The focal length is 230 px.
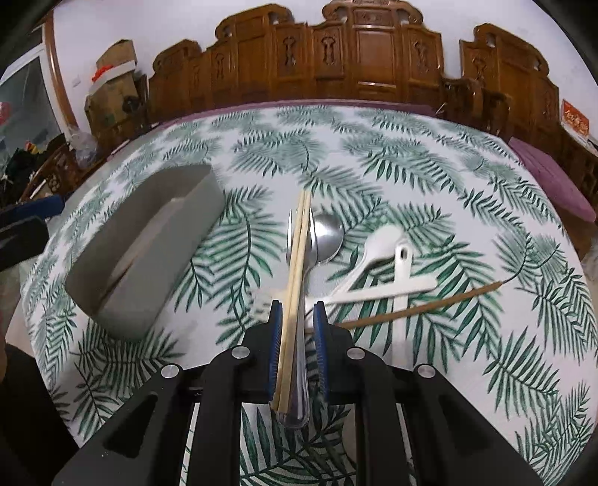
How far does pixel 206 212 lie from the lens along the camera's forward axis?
0.766 ft

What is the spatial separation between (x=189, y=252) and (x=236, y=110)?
3.984 ft

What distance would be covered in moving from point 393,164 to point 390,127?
0.172 m

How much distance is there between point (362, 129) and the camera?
0.396m

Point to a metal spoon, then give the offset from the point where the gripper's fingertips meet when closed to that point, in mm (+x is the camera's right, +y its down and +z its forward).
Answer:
[329,232], offset (25, -53, 63)

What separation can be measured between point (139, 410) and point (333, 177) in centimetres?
29.7

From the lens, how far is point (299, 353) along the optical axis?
13.8cm

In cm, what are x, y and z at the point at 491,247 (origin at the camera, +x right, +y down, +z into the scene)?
(20.5, -0.5, 18.1)

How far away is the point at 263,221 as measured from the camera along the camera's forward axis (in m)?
0.244

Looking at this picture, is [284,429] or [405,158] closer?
[284,429]

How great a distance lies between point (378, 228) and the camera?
0.198 m

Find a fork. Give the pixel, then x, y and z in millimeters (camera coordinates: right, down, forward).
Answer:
(311, 249), at (12, -2, 192)

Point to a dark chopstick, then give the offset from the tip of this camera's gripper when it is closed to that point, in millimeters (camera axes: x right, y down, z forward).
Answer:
(430, 304), offset (104, 5, 28)

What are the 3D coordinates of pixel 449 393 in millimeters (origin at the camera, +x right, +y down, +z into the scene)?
(49, 46, 52)

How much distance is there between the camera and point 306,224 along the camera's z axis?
0.198 meters

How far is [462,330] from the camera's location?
13.8cm

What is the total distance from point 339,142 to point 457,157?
0.214m

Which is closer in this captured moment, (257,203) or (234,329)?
(234,329)

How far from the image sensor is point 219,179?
32.1 cm

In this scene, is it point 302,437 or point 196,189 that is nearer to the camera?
point 302,437
